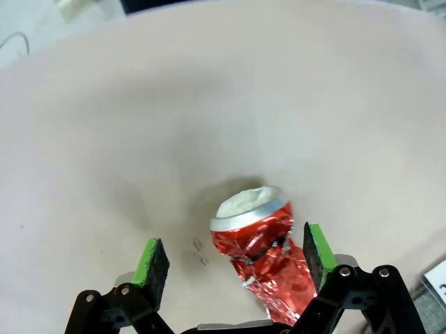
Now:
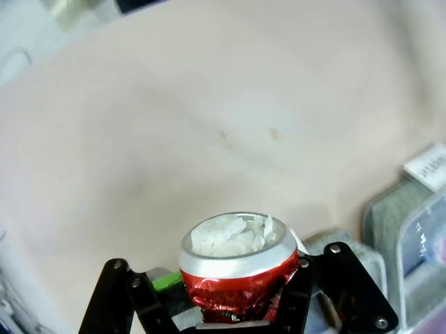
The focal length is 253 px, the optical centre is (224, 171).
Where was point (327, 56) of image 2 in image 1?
[375, 133]
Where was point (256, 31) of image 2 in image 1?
[280, 82]
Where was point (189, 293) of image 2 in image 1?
on the gripper
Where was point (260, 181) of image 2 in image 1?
[243, 301]
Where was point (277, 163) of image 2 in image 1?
hidden
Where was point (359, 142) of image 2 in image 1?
[383, 253]
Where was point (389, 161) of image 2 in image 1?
[409, 268]
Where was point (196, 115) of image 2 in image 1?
[162, 211]
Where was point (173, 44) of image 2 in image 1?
[139, 88]
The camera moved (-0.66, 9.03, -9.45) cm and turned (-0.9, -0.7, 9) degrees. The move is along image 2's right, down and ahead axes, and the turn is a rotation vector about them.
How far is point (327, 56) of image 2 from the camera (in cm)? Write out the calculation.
Match in image 1: (375, 133)
Lens distortion: too large to triangulate
Depth by eye ≈ 27.6 cm
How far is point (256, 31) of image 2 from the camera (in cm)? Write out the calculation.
Match in image 1: (280, 82)
Lens distortion: too large to triangulate
Depth by eye ≈ 25.9 cm
